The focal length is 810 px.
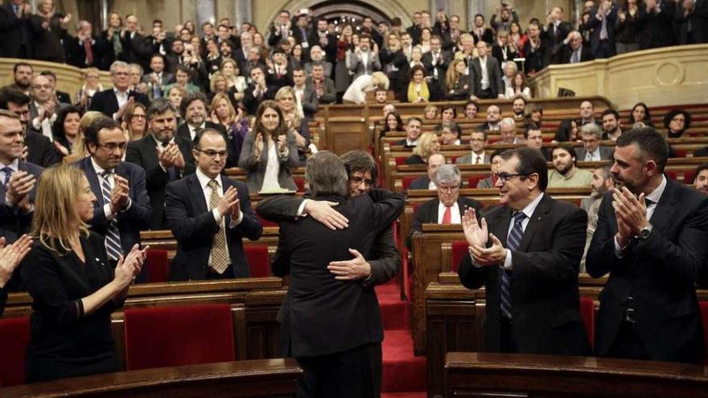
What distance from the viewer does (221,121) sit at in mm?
6312

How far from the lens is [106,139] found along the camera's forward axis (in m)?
3.43

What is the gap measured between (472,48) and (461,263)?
29.5 feet

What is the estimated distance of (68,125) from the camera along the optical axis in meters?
5.02

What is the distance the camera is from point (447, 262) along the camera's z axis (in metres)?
4.17

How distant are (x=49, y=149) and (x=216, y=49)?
6.61 m

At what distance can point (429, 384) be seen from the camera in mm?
3244

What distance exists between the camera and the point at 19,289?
10.8 ft

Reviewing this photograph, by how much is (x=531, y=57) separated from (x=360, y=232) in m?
10.7

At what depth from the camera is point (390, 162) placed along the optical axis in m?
7.04

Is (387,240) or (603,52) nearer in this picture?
(387,240)

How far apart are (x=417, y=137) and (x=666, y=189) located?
536 cm

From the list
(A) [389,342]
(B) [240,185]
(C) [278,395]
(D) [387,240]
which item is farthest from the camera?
(A) [389,342]

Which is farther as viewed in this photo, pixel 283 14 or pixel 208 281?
pixel 283 14

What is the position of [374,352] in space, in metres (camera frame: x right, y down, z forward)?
(0.07, 0.51, 2.66)

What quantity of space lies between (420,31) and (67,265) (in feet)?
35.3

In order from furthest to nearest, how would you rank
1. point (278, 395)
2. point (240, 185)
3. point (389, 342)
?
point (389, 342) → point (240, 185) → point (278, 395)

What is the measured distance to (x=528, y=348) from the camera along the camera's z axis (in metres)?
2.54

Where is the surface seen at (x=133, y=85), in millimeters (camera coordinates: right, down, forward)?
(-1948, -1001, 7137)

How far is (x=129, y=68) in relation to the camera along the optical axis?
21.2 ft

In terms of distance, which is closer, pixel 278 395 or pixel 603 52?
pixel 278 395

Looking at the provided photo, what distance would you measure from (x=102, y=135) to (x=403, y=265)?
2122mm

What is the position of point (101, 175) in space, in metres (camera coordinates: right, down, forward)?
(-1.11, -0.10, 3.55)
